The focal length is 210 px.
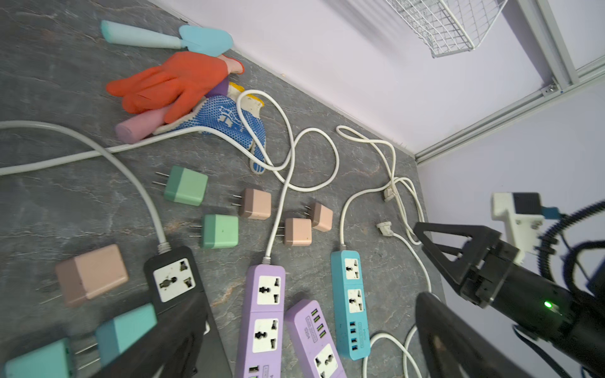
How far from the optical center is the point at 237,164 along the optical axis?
1.214 ft

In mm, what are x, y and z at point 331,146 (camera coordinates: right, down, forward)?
(60, -91, 529)

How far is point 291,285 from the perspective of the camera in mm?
351

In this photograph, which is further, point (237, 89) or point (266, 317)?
point (237, 89)

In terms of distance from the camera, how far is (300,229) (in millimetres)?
358

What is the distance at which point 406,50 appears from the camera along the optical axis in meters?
0.489

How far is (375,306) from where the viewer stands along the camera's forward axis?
0.435 metres

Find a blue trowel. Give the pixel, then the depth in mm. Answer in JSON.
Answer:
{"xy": [163, 38], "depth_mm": 350}

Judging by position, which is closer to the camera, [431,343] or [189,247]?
[431,343]

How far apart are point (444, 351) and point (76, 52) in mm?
480

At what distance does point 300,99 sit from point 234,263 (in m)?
0.382

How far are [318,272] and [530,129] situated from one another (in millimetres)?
700

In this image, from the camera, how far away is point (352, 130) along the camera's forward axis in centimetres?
60.0

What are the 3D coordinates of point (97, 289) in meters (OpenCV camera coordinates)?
(-0.206, 0.095, 0.209)

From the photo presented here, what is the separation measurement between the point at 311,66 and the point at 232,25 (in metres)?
0.186

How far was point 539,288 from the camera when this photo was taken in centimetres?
22.1

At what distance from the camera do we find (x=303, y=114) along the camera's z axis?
0.512 meters

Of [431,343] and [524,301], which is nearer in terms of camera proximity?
[431,343]
